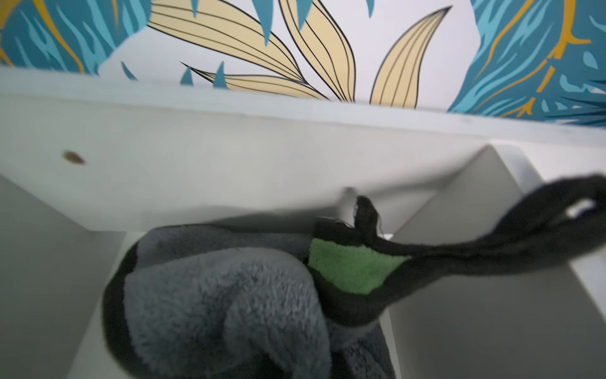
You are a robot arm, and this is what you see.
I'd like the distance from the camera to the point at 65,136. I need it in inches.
approximately 2.7 inches

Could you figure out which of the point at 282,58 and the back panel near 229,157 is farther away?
the point at 282,58

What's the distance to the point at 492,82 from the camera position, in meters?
approximately 0.322 meters

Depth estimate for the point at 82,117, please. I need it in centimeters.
approximately 6.4 centimeters

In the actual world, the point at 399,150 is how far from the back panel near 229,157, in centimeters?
approximately 6.4 centimeters

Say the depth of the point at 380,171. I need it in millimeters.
approximately 89 millimeters

